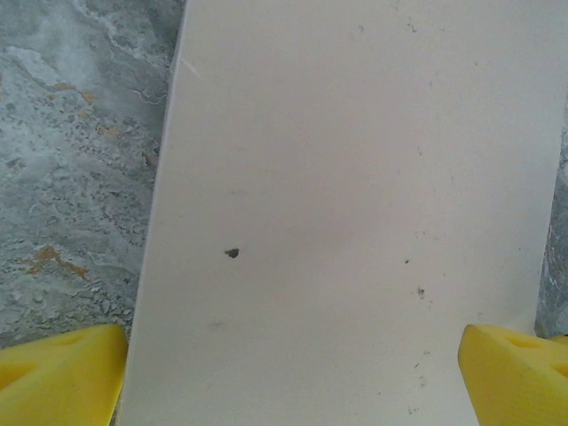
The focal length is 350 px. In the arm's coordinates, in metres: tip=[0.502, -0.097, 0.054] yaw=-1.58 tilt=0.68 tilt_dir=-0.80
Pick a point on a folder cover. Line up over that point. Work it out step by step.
Folder cover: at (356, 194)
Spot straight below the gripper: (248, 316)
Gap right in the image ~ 0.044 m
Gap up in the image ~ 0.043 m
Image right, in the arm's axes = (cos(yaw), sin(yaw)) = (cos(-1.58), sin(-1.58)) = (-0.009, -1.000)
Image up, in the arm's axes = (-sin(yaw), cos(yaw)) = (1.000, -0.009)
Move = gap right * image right + gap up * image up = 0.044 * (-0.009, -1.000) + 0.043 * (1.000, -0.009) = (0.043, -0.044) m
Target = tip + move = (0.502, -0.097) + (0.043, -0.044) = (0.545, -0.141) m
Length of the move = sqrt(0.043**2 + (-0.044)**2) = 0.062 m
Already lined up (within 0.02 m)? 0.062 >= 0.02, so no
